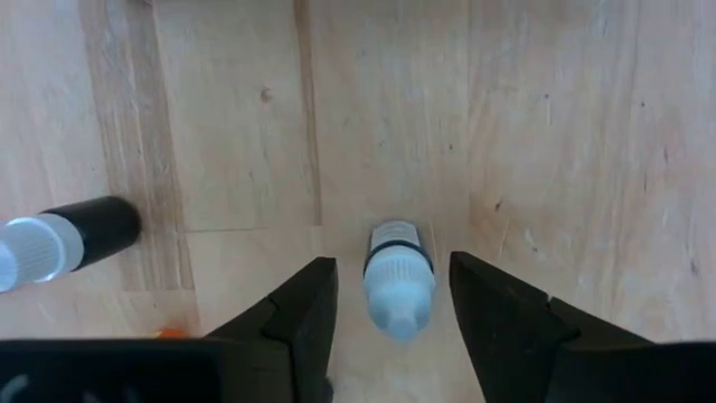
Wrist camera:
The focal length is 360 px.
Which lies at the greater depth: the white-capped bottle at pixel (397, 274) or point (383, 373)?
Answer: point (383, 373)
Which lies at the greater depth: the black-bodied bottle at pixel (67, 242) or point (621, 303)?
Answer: point (621, 303)
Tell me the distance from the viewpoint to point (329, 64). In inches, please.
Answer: roughly 4.2in
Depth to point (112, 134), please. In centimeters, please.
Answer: roughly 11.6cm
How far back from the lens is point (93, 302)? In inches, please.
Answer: roughly 5.1in
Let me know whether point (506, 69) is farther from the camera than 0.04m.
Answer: yes
